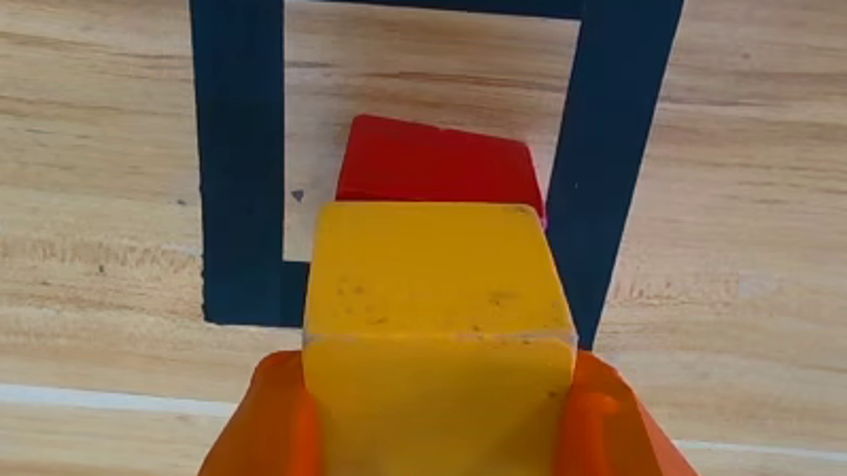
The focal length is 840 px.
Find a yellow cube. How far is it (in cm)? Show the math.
Pixel: (431, 355)
Endpoints: (304, 359), (574, 359)
Size in pixels = 574 − 304 = 270 px
Physical size ≈ 4.1 cm
Depth = focal length × physical size ÷ size in pixels = 840 × 4.1 ÷ 270 = 12.8 cm
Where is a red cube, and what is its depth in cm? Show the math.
Pixel: (438, 164)
Endpoints: (344, 157), (536, 175)
Size in pixels = √((536 − 344)² + (175 − 157)²) = 193 px
Physical size ≈ 4.1 cm
Depth = focal length × physical size ÷ size in pixels = 840 × 4.1 ÷ 193 = 17.8 cm
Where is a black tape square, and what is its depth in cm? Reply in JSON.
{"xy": [240, 126], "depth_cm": 18.9}
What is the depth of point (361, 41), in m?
0.177
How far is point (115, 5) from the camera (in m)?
0.175
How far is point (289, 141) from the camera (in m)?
0.190
